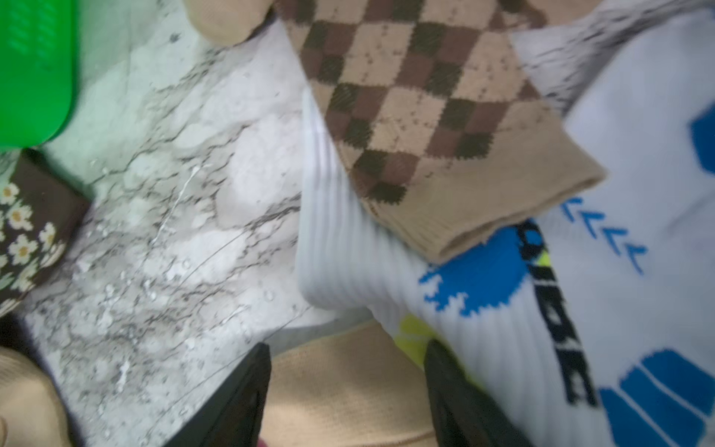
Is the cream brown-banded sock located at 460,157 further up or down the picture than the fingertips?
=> up
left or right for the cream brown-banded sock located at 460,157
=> right
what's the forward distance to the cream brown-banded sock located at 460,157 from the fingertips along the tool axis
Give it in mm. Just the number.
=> 35
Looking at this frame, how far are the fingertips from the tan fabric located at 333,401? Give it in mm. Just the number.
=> 36
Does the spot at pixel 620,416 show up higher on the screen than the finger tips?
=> no
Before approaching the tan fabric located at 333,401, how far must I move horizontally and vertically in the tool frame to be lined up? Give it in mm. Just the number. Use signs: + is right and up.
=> (-7, -34)
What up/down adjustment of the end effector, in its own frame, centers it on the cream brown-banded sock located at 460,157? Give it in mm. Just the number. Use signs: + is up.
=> 64
